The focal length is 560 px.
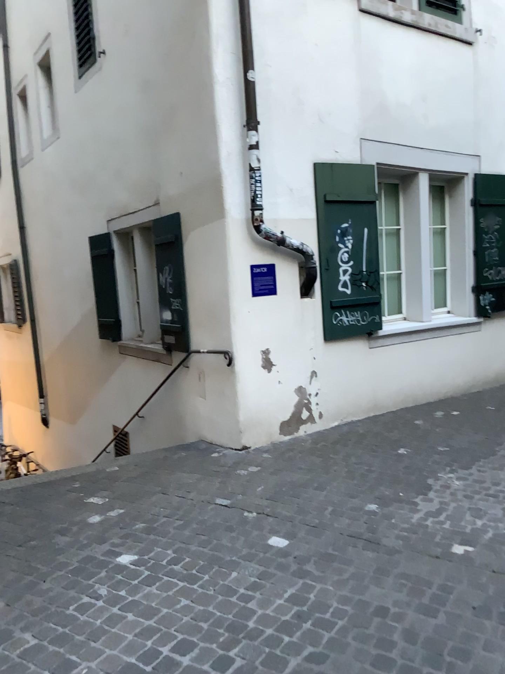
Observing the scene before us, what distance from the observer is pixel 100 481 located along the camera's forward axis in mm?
4293

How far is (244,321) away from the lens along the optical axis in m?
4.82

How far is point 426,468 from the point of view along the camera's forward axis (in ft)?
13.6

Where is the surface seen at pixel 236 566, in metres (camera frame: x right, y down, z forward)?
(-0.07, 1.20, 2.84)

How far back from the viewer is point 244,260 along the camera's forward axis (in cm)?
480

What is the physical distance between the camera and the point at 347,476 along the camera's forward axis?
4051 mm

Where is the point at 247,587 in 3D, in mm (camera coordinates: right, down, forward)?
(-20, 1212, 2639)

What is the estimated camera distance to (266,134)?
475cm

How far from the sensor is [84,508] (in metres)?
3.74

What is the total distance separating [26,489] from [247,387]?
1911 millimetres

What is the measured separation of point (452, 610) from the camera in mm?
2408

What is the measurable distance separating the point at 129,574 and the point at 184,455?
198 centimetres

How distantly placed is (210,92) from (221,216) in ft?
3.32

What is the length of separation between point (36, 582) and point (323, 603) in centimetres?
142

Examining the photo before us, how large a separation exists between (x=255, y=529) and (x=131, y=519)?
2.66 feet

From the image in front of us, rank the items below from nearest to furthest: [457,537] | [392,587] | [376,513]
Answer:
[392,587] → [457,537] → [376,513]

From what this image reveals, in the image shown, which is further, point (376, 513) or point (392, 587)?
point (376, 513)

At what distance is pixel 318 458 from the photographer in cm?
450

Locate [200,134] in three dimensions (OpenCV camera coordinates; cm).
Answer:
(-45, -172, 493)

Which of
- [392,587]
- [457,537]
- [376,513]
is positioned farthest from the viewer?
[376,513]

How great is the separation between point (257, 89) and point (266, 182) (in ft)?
2.50

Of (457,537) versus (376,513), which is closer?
(457,537)
